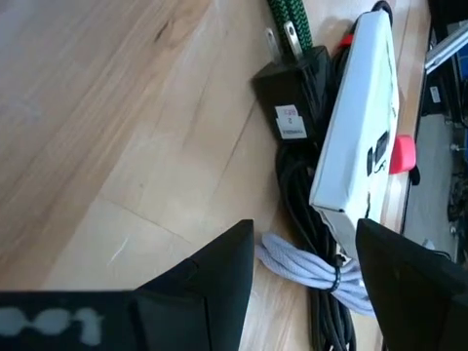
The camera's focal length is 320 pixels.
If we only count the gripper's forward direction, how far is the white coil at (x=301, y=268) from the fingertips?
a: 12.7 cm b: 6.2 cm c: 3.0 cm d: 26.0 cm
c

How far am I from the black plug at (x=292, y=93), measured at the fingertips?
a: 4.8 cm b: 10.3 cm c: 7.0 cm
c

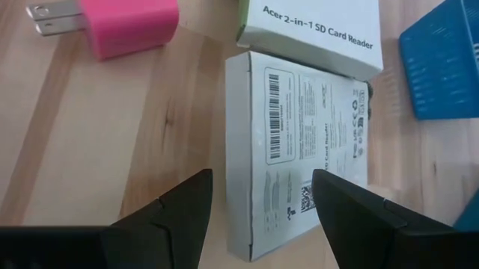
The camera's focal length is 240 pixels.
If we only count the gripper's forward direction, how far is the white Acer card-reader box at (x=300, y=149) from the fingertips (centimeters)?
1.0 cm

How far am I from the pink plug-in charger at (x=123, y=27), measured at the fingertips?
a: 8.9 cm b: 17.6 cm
a

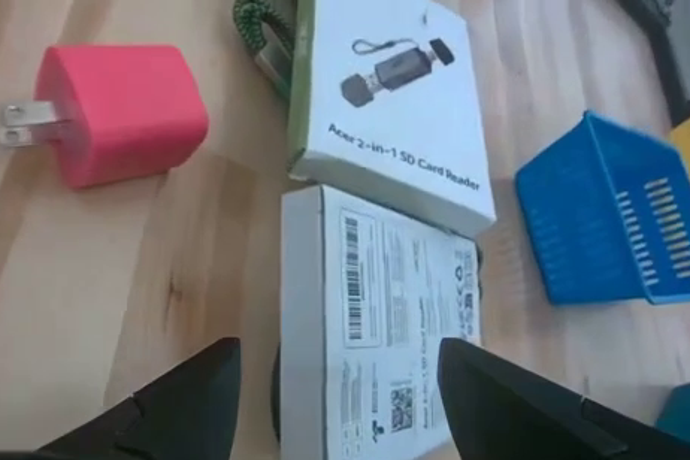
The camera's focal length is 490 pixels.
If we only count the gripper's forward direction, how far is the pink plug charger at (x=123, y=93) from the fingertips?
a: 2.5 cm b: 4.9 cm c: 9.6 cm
b

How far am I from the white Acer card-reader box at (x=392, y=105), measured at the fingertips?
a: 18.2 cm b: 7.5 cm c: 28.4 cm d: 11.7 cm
d

